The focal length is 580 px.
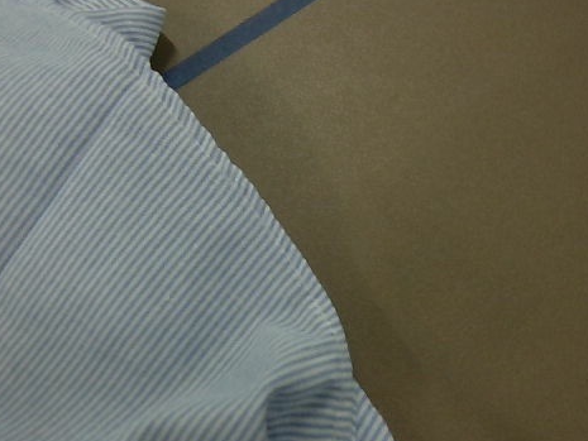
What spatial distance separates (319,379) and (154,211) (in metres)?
0.070

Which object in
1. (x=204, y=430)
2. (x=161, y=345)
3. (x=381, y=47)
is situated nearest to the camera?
(x=204, y=430)

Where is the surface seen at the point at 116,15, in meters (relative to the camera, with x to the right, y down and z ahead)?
(-0.066, -0.077, 0.218)

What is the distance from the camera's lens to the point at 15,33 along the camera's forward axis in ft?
0.692

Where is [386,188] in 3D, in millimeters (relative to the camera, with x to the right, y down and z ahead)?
(30, -10, 191)

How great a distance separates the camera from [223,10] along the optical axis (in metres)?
0.228

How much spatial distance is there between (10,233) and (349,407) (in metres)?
0.114

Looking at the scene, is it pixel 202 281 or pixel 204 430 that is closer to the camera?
pixel 204 430

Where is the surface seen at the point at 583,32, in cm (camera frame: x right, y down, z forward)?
(10.0, -6.5, 20.1)

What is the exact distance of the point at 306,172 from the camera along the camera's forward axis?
0.197 meters

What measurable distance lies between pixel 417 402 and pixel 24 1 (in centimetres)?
20.9

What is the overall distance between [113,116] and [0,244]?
52 mm

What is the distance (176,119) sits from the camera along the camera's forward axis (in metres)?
0.181

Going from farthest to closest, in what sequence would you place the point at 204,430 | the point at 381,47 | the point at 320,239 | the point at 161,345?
the point at 381,47, the point at 320,239, the point at 161,345, the point at 204,430

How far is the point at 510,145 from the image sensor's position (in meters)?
0.189

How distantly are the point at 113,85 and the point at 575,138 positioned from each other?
0.148 meters

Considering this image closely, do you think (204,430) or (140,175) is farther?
(140,175)

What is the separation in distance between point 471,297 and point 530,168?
0.047m

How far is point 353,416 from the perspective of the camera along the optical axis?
0.155m

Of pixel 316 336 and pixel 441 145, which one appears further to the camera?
pixel 441 145

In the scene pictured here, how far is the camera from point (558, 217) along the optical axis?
0.179m

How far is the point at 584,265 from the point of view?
0.173 metres

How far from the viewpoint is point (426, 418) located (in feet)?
0.537
